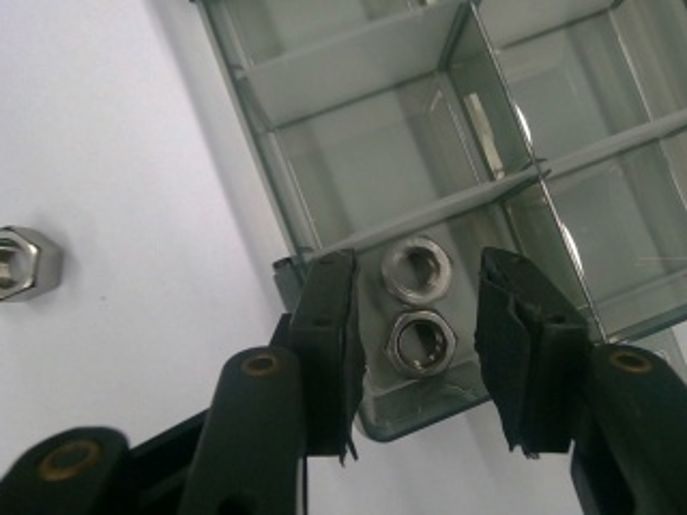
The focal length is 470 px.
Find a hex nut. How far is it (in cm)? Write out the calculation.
Location: (13, 260)
Edge pixels: (13, 226), (13, 301)
Size in the image = 301 − 226 = 75 px
Real size ≈ 2.3 cm
Depth = focal length × real size / size in the image = 470 × 2.3 / 75 = 14.4 cm
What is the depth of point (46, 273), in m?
0.143
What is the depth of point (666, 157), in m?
0.160
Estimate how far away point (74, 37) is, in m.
0.153
